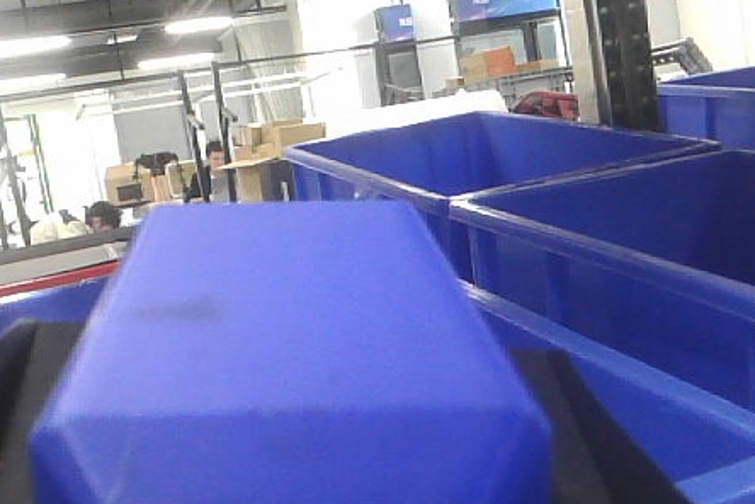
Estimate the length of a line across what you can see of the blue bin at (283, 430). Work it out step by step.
True size: about 4.3 cm
Edges: (34, 430), (548, 430)
Size in pixels = 548 - 34 = 514 px
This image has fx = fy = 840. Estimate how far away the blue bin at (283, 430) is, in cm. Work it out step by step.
Depth = focal length * true size / size in pixels = 840 * 4.3 / 514 = 7.0 cm
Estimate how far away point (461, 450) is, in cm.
6.8
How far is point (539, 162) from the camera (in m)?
1.176
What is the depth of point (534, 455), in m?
0.069
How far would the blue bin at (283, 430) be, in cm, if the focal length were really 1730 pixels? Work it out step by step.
Depth = focal length * true size / size in pixels = 1730 * 4.3 / 514 = 14.5 cm
